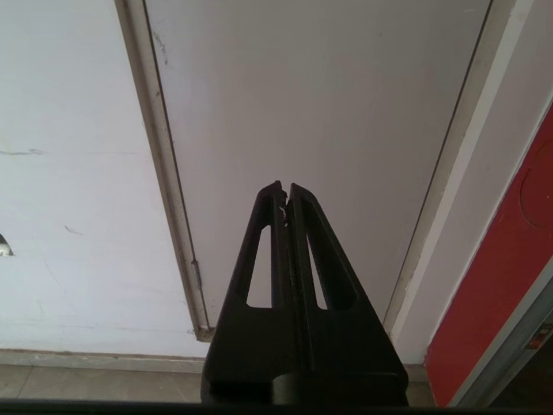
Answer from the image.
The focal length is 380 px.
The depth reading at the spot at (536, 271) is 25 in.
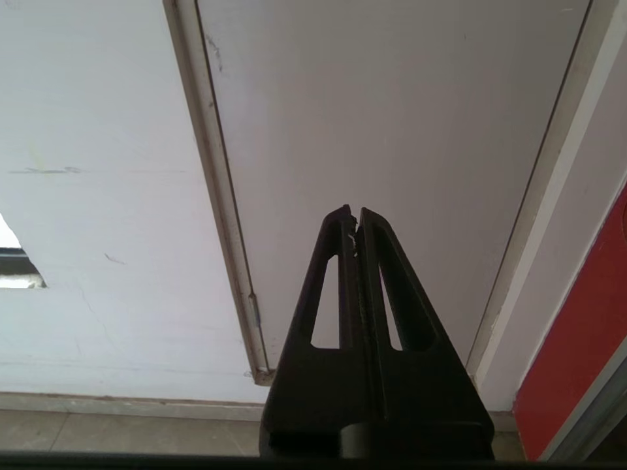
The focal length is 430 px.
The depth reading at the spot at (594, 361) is 28 in.
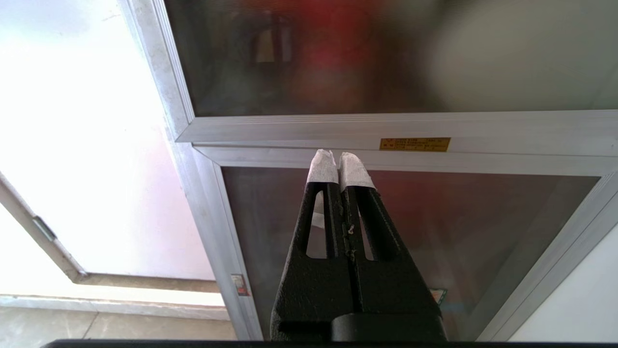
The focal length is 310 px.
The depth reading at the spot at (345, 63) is 14 in.
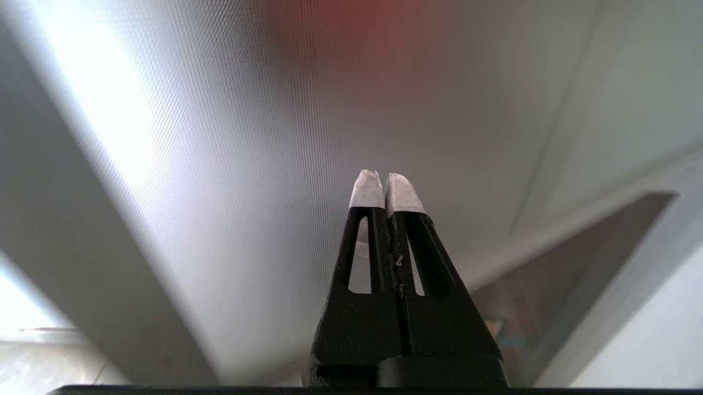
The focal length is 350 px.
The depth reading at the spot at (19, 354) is 46 in.
